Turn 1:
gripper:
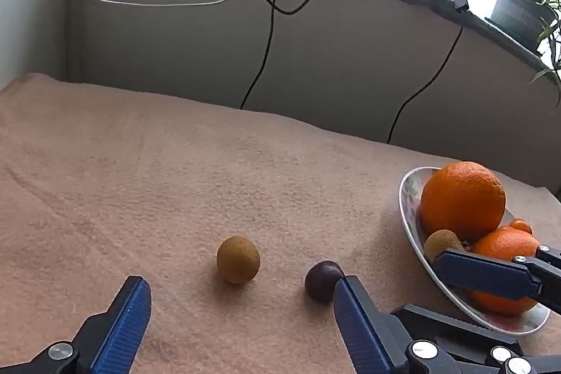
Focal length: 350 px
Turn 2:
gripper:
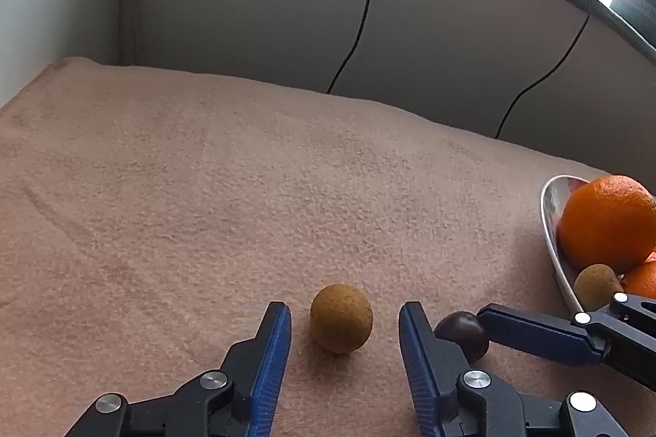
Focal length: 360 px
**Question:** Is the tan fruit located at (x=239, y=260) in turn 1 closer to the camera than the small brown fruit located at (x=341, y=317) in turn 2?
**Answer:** no

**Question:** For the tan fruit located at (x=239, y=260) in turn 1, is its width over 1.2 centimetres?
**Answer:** yes

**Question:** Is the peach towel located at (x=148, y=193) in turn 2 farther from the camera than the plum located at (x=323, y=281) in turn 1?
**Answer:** no

